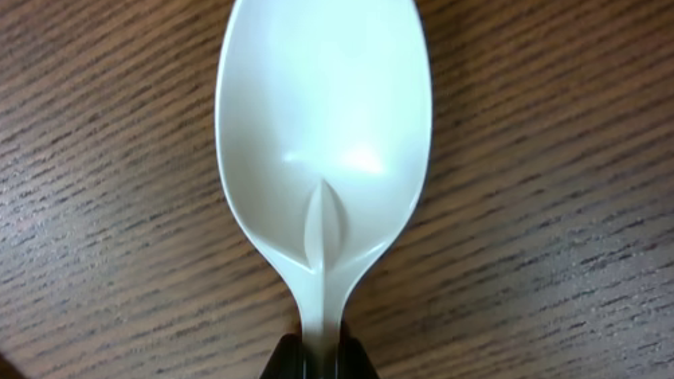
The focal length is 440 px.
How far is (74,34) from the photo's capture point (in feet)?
0.270

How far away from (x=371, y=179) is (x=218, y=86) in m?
0.035

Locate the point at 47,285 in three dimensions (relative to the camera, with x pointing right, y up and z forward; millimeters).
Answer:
(-65, -21, 94)

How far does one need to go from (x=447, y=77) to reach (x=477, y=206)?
0.087 feet

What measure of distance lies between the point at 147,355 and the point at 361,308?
0.051 m

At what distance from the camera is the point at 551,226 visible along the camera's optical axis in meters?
0.091

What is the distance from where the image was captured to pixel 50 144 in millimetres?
87

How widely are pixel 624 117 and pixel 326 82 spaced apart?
58 millimetres

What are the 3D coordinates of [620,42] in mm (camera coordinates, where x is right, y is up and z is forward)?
(52, 27, 82)

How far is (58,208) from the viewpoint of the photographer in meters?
0.090

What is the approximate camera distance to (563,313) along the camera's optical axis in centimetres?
9.5

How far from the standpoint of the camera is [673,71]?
0.275ft

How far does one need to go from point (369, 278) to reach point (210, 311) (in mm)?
36

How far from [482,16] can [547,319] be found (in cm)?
6.4

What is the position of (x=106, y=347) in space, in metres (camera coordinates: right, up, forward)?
(-0.053, -0.036, 0.097)

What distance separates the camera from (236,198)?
0.284 feet

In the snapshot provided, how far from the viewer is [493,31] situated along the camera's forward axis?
0.083 meters

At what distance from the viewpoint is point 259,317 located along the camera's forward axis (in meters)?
0.095
